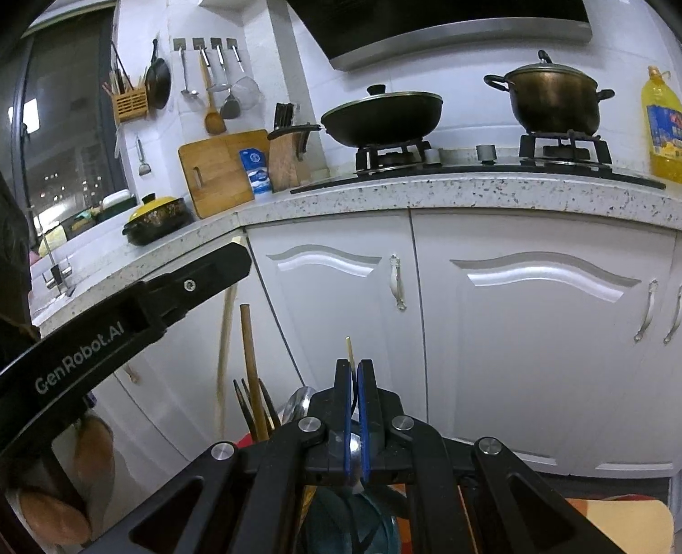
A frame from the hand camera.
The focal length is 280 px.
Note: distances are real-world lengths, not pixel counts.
The estimated distance from the spot at pixel [412, 389] to the spot at pixel [494, 123] is 831mm.
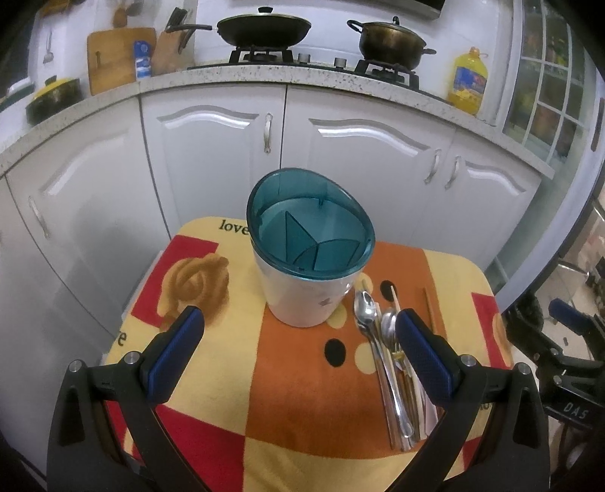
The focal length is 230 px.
The estimated distance from the spot at pixel [199, 418] to the spot at pixel [302, 72] is 613mm.
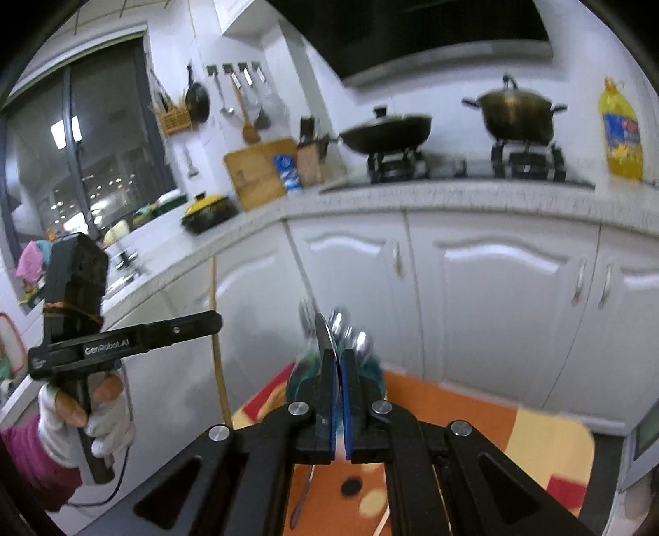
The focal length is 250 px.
The estimated distance from the spot at pixel [298, 343] to the spot at pixel [384, 187] is 684mm.
